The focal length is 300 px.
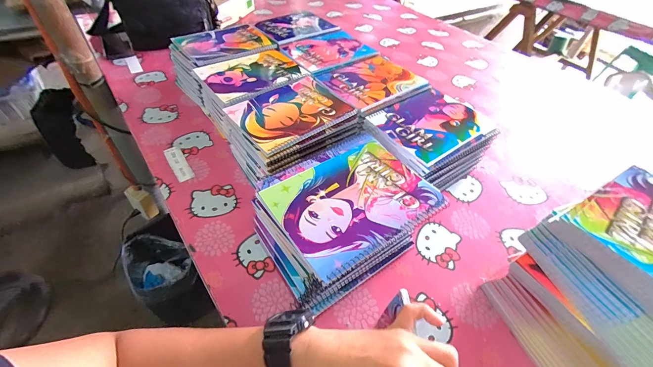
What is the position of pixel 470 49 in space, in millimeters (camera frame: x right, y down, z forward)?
(518, -483, 1068)

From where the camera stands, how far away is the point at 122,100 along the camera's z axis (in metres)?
0.752

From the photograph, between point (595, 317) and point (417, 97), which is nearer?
point (595, 317)

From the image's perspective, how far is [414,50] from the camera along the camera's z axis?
1.029m

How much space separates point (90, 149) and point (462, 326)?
5.536 ft

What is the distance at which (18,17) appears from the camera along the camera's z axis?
1299mm

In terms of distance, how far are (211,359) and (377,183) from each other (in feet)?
0.882

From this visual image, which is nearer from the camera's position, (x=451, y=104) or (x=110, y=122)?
(x=451, y=104)

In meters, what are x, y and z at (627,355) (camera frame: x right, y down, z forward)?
(0.290, 0.166, 0.286)

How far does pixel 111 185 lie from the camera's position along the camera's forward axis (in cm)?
161.1

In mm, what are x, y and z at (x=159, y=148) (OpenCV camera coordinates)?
(-360, -75, 637)

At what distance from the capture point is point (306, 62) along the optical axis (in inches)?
26.28

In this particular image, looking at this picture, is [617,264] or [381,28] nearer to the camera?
[617,264]

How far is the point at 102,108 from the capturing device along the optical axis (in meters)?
0.820

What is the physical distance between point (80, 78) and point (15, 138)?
57.48 inches

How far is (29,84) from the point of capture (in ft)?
5.567

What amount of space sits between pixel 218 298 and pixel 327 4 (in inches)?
49.94

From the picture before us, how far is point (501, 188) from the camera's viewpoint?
59.9 centimetres

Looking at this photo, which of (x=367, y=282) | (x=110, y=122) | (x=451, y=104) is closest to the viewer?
(x=367, y=282)

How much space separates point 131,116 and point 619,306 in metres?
0.906

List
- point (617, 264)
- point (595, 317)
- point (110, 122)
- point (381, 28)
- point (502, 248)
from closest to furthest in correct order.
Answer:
point (617, 264)
point (595, 317)
point (502, 248)
point (110, 122)
point (381, 28)

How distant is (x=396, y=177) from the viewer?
1.342ft

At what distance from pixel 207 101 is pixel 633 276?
0.725 meters
